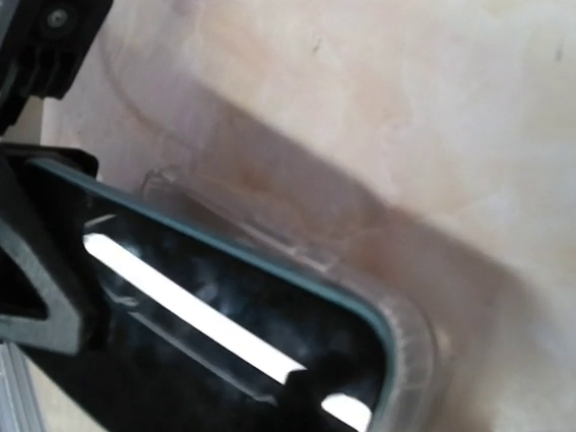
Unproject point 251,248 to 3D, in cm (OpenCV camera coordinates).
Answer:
(-0.8, 0.7, 11.5)

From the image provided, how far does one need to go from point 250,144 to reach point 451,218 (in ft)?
0.26

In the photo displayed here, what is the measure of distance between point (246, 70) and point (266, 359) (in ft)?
0.35

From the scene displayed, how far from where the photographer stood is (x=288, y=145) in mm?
156

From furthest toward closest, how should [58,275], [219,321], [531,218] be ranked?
[58,275], [219,321], [531,218]

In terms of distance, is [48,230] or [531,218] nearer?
[531,218]

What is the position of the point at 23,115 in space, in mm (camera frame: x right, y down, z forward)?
(-110, -42, 199)

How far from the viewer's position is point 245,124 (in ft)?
0.57

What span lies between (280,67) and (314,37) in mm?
16

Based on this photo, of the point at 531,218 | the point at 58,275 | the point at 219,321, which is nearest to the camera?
the point at 531,218

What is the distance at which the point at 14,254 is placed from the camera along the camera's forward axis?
0.15 metres

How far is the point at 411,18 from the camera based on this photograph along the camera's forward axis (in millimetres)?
123

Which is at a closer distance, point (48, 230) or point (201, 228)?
point (201, 228)

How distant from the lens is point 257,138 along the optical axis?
167 millimetres

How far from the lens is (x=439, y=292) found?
0.365 ft

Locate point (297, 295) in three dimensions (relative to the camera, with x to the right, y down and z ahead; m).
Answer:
(0.002, 0.016, 0.105)

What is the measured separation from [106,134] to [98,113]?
2.3 cm

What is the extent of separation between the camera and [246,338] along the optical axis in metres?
0.11

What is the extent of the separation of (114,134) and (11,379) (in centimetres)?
28.8

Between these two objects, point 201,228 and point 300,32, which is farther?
point 300,32

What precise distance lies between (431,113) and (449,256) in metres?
0.03

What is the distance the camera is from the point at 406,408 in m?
0.10

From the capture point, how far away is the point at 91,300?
0.14m
